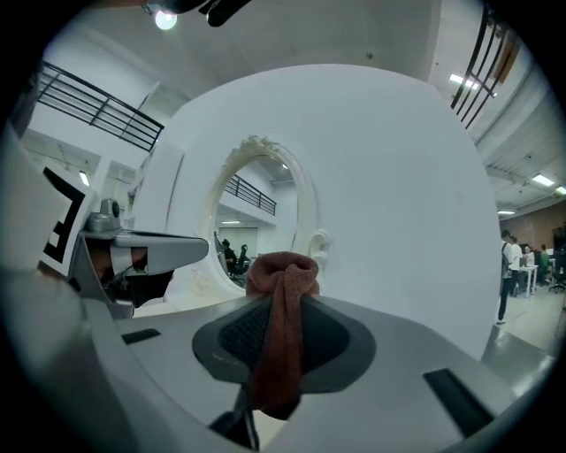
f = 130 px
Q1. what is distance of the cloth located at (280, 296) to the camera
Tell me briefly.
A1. 99 mm, roughly.

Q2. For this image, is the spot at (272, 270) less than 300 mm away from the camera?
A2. Yes

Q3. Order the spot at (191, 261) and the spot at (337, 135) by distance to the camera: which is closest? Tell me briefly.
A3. I'd say the spot at (191, 261).

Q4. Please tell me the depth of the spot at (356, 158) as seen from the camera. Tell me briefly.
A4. Somewhere near 396 mm.

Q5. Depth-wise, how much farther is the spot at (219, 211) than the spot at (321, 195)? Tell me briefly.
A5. 192 mm.

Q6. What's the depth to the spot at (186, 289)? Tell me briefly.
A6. 585 mm or so.

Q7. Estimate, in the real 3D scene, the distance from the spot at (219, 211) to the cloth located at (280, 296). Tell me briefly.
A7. Looks like 620 mm.

